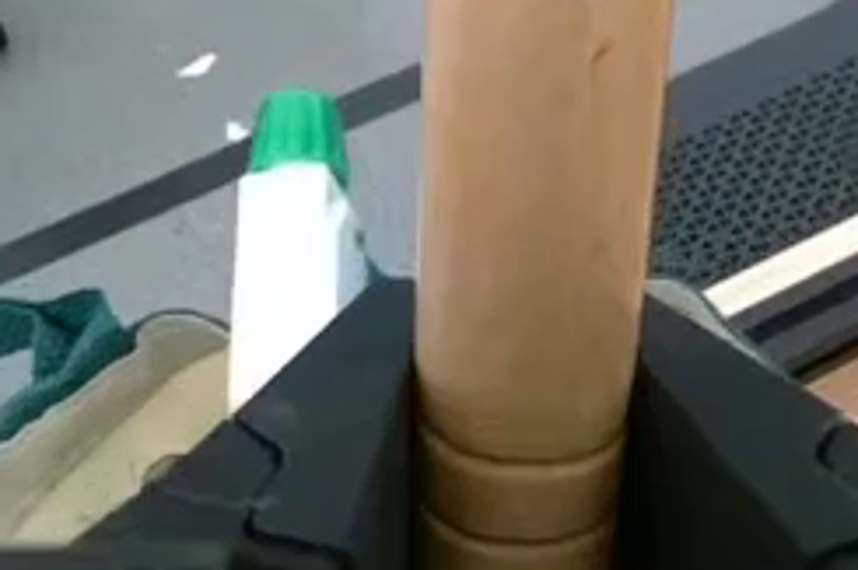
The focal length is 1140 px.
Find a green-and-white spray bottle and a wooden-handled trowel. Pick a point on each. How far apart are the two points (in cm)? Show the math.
Green-and-white spray bottle: at (299, 253), depth ≈ 16.8 cm
Wooden-handled trowel: at (555, 29), depth ≈ 7.3 cm
Difference in the image plane ≈ 3.4 cm
Depth difference = 16.8 - 7.3 = 9.5 cm
Straight-line distance = √(difference in the image plane² + depth difference²) = √(3.4² + 9.5²) = 10.1 cm
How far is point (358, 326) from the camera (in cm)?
9.2
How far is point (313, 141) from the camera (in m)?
0.179
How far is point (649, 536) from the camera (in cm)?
8.3
